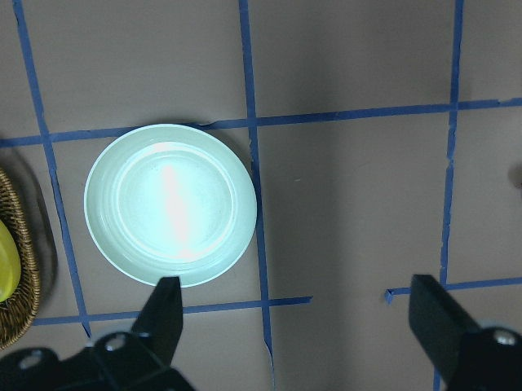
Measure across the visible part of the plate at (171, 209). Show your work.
Physical span: about 19.7 cm
Edge pixels: (84, 205), (255, 205)
Span in the image = 255 - 84 = 171 px
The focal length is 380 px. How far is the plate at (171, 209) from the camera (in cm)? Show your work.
Depth = focal length * physical span / span in the image = 380 * 19.7 / 171 = 43.8 cm
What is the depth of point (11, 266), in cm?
43.7
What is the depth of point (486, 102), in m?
0.452
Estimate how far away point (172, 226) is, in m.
0.465
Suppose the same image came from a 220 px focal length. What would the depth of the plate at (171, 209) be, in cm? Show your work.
Depth = focal length * physical span / span in the image = 220 * 19.7 / 171 = 25.3 cm
